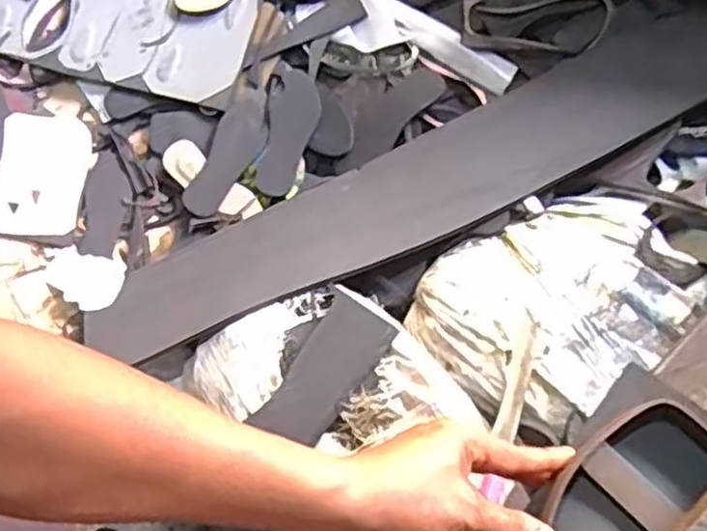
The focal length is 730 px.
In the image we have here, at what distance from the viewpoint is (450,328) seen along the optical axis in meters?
1.061

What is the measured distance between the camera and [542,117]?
1.212m

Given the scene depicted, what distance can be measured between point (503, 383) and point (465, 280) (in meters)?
0.182

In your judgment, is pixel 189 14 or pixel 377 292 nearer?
pixel 377 292

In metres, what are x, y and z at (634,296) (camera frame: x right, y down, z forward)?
(0.366, 0.039, 1.016)

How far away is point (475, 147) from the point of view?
121.3 cm

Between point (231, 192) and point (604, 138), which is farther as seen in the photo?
point (231, 192)

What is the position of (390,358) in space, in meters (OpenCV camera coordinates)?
(0.051, 0.134, 1.085)

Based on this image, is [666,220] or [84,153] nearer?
[666,220]

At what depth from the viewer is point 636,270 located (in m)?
1.036

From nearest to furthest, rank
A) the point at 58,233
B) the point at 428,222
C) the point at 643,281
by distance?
1. the point at 643,281
2. the point at 428,222
3. the point at 58,233

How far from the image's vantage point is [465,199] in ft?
3.804

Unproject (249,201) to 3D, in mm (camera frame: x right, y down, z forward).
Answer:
(-190, -117, 1313)

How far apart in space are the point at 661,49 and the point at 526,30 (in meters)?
0.214

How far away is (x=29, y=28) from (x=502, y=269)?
99.8 centimetres

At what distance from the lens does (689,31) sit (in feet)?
3.922

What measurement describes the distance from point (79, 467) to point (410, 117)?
3.371 ft

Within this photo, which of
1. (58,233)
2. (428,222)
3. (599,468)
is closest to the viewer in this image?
(599,468)

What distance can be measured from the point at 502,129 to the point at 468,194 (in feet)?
0.461

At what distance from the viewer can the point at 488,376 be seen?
1.009 m

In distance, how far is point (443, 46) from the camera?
129.2 centimetres

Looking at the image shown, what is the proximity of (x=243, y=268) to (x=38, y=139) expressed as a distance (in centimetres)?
50.6

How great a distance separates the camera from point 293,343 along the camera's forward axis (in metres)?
1.125
